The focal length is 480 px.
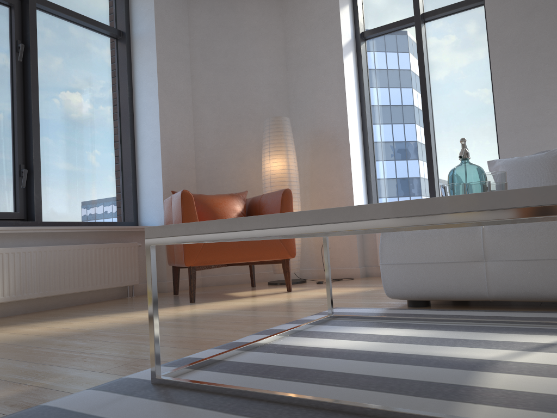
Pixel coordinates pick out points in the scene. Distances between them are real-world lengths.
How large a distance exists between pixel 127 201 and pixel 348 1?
9.81 feet

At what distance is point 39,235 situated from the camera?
352 cm

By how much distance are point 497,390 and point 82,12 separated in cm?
455

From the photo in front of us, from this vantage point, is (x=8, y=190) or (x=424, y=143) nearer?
(x=8, y=190)

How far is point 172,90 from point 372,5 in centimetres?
228

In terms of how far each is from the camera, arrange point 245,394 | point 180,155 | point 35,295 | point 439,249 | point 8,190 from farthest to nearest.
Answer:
point 180,155 > point 8,190 > point 35,295 > point 439,249 > point 245,394

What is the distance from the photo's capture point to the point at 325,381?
1.25 metres

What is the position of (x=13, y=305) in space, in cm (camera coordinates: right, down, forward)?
(-181, 66, 330)

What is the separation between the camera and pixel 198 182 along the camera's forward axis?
476 centimetres

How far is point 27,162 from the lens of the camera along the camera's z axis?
12.4ft

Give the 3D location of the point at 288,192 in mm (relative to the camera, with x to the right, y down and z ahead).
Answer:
(73, -127, 3706)

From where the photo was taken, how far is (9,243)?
3327mm

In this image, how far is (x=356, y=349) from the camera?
5.21 ft

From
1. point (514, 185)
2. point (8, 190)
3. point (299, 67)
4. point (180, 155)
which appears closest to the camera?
point (514, 185)

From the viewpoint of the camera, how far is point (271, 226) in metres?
1.13

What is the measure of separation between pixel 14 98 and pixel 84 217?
1.10m

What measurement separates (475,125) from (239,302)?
2790 mm

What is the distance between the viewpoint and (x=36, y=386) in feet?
4.70

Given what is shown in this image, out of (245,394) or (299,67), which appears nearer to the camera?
(245,394)

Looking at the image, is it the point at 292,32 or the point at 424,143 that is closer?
the point at 424,143

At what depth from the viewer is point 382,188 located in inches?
194

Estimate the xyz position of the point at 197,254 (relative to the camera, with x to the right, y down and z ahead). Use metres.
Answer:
(-0.57, 0.32, 3.36)

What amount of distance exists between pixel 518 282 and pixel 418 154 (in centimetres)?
274
